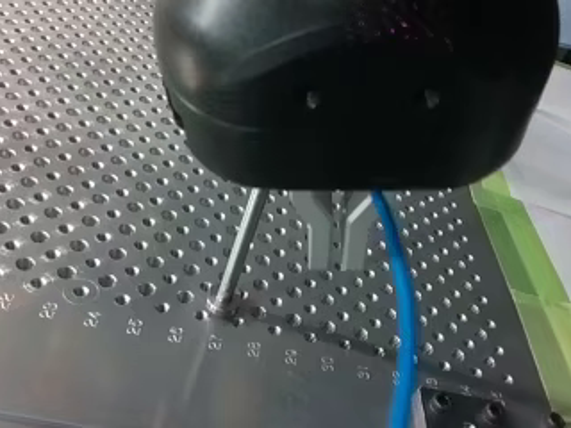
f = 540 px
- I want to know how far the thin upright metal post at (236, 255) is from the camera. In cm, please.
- 26.2 cm.
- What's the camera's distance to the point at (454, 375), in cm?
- 29.9 cm.
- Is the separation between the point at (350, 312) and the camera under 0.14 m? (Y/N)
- N.
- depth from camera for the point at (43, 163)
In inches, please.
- 13.2 in.
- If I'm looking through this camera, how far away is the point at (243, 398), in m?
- 0.252 m.
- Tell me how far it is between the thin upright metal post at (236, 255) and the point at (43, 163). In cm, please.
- 15.2 cm.
